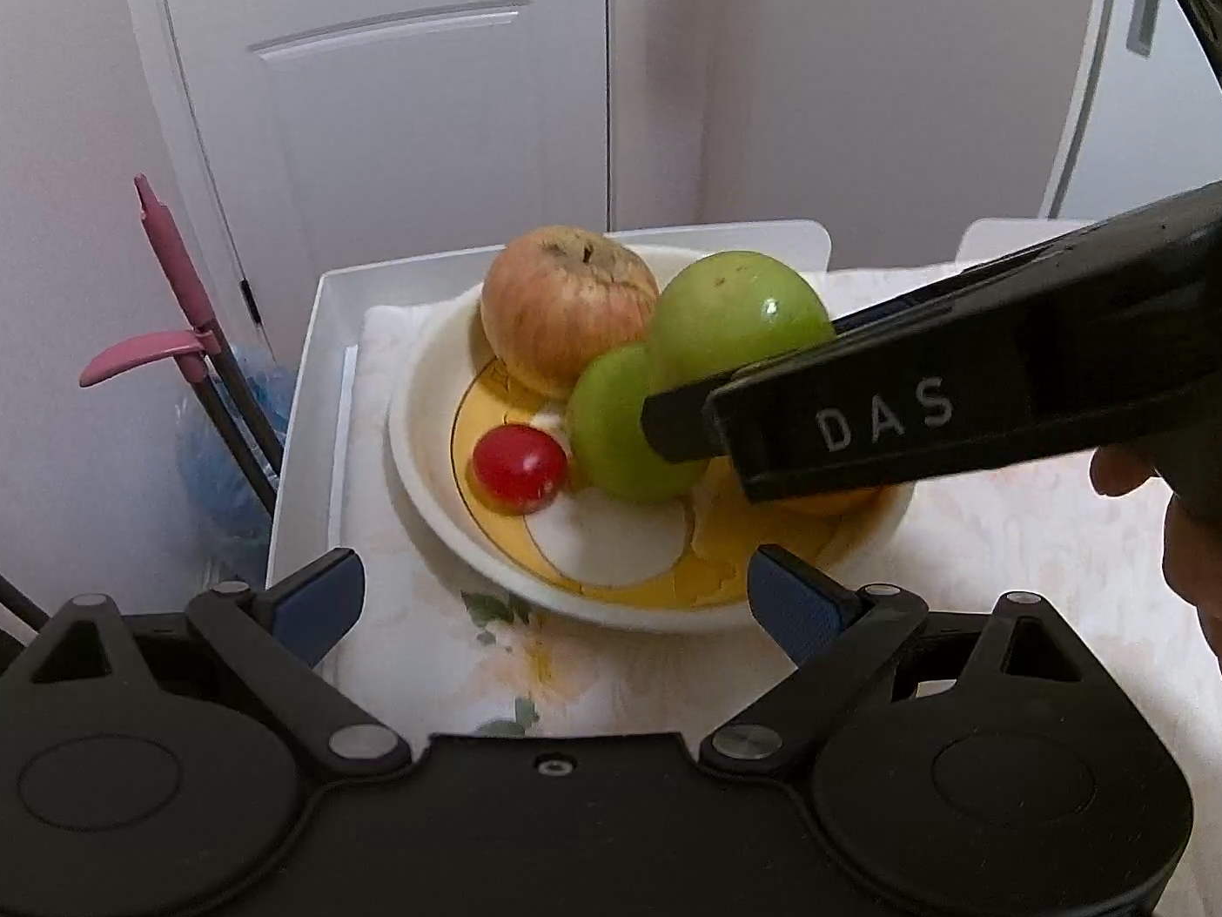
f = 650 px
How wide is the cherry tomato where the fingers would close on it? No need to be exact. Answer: 3 centimetres
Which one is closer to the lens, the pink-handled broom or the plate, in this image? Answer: The plate
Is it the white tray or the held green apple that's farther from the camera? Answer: The white tray
